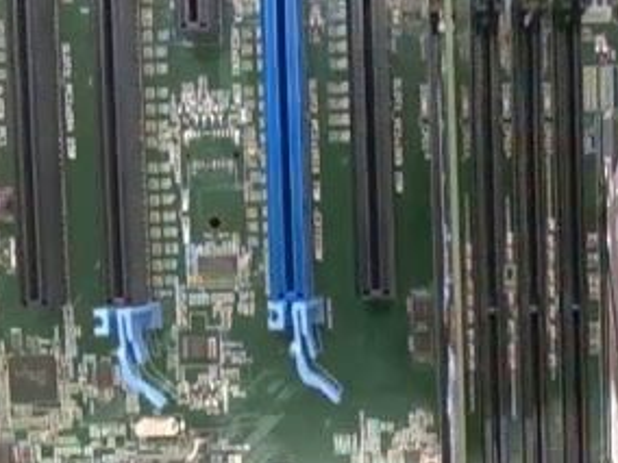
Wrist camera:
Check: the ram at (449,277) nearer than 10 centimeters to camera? no
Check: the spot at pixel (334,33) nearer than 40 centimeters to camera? yes
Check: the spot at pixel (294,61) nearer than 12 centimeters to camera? no
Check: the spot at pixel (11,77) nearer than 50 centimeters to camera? yes
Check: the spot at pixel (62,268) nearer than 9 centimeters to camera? no
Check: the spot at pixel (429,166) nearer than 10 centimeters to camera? no
